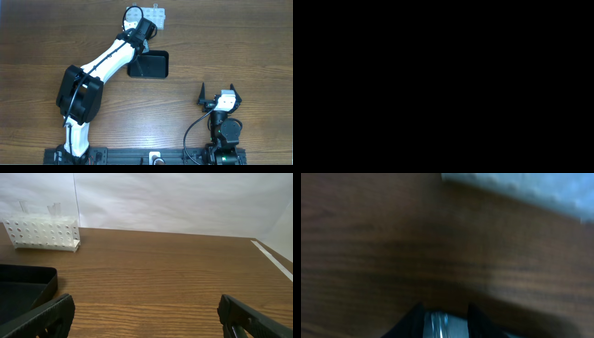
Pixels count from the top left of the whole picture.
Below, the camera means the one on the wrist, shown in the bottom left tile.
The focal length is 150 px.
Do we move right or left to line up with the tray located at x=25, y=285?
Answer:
Left.
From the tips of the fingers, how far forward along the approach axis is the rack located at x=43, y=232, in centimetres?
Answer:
32.2 centimetres.
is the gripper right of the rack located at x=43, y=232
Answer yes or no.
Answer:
Yes.
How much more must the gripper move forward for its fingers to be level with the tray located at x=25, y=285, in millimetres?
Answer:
181 millimetres.
